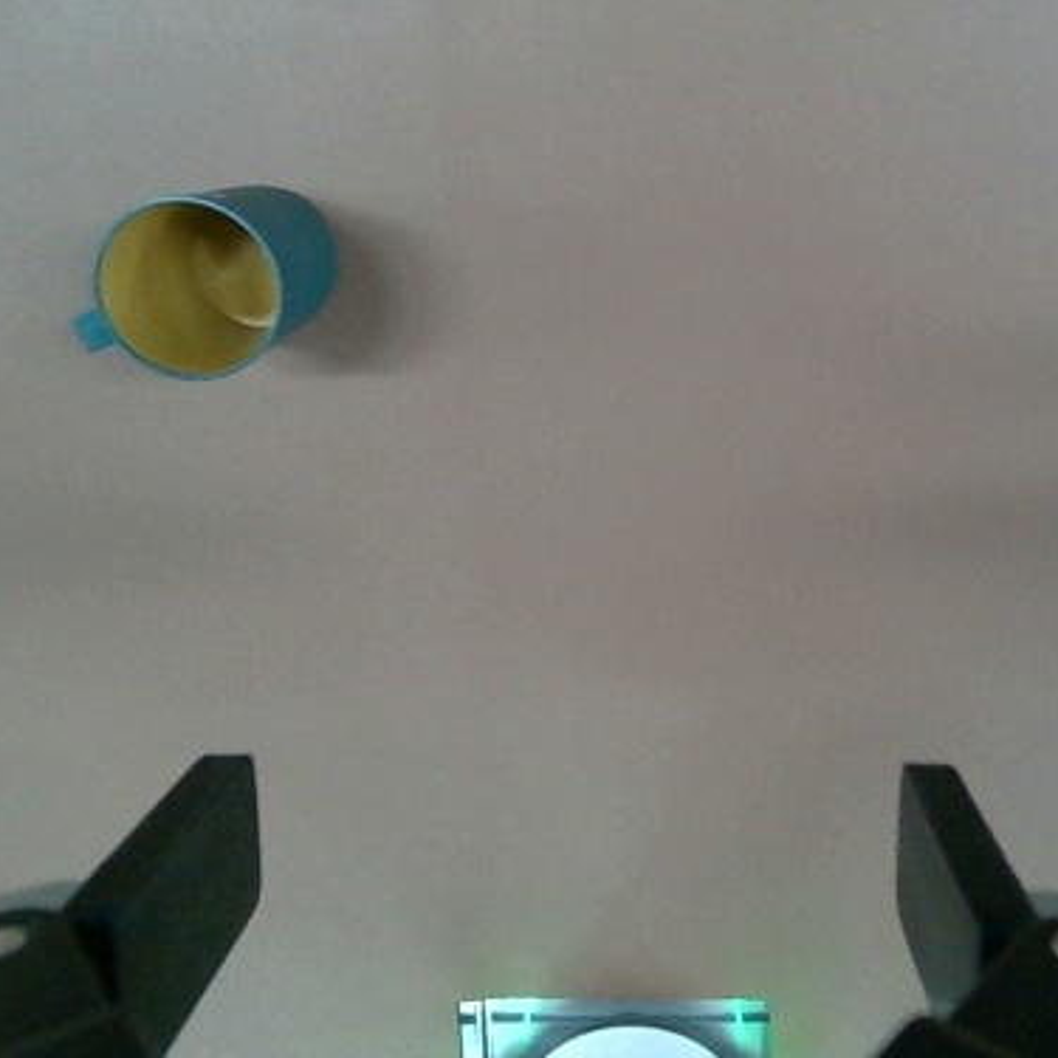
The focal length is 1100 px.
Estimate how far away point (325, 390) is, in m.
0.582
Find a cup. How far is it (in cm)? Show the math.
Location: (207, 275)
Opposite edges: (94, 282), (334, 282)
Apparent size = 334 - 94 = 240 px
Actual size: about 11.1 cm
Depth = focal length * actual size / apparent size = 1100 * 11.1 / 240 = 50.9 cm
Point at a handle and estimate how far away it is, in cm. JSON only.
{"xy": [94, 331], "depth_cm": 49.4}
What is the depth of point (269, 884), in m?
0.661
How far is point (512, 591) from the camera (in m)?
0.611
